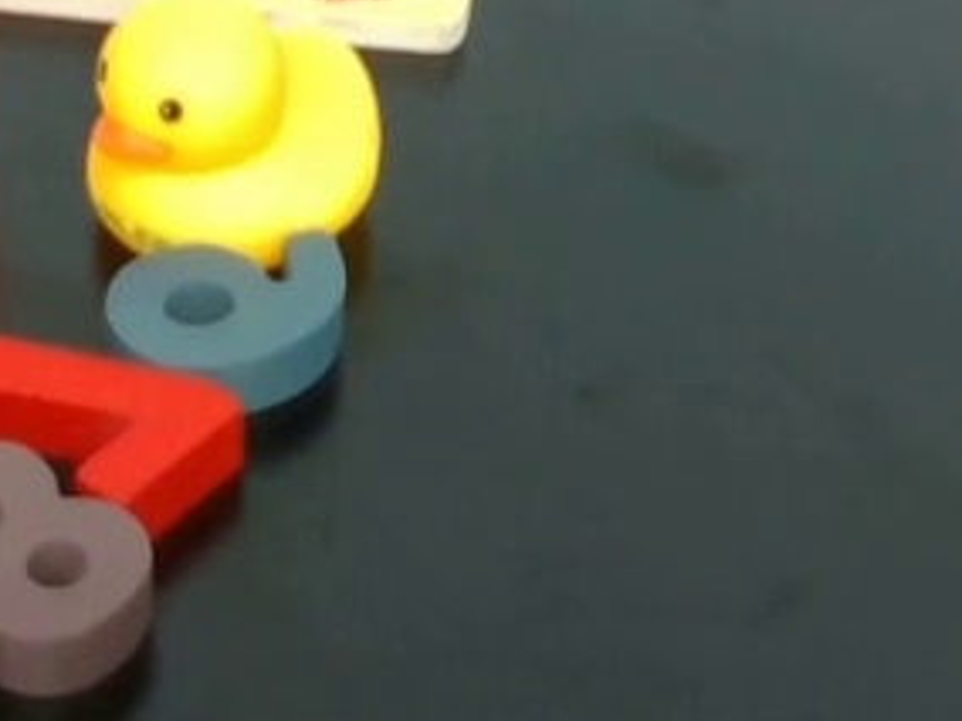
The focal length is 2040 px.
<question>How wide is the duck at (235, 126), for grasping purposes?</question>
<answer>About 4.0 centimeters, judging by the image.</answer>
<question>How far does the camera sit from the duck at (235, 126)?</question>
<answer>It's about 26.9 centimeters away.</answer>
